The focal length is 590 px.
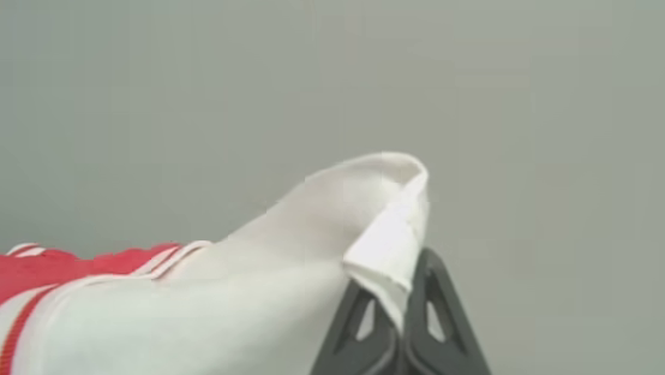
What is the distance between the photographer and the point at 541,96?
43.5cm

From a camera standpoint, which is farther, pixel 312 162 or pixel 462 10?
pixel 312 162

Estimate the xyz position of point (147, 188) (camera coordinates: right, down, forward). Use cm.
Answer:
(-18.2, 0.1, 59.8)

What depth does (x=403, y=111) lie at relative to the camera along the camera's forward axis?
0.478 metres

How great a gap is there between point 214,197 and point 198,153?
4.6 centimetres

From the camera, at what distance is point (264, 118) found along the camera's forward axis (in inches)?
20.61

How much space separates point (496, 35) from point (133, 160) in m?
0.362

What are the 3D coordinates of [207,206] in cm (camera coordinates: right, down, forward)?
(-12.1, 1.9, 58.3)

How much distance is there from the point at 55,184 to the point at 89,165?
0.054 meters

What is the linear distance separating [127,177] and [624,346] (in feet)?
1.630

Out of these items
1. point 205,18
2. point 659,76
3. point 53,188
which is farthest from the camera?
point 53,188

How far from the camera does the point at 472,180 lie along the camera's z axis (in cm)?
48.2

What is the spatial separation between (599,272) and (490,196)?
0.114 metres

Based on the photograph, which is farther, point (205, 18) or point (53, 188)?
point (53, 188)

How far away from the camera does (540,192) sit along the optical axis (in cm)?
46.7

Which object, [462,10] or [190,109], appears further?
[190,109]

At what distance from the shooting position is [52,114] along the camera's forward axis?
1.968ft

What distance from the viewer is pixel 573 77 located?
0.421 meters

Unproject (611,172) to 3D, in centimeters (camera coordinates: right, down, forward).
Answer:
(21.7, -1.2, 44.2)

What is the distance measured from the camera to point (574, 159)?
447 millimetres

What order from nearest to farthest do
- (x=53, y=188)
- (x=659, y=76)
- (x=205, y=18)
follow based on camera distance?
(x=659, y=76), (x=205, y=18), (x=53, y=188)

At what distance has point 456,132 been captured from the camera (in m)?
0.470

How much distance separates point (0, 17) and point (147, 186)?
0.204 meters
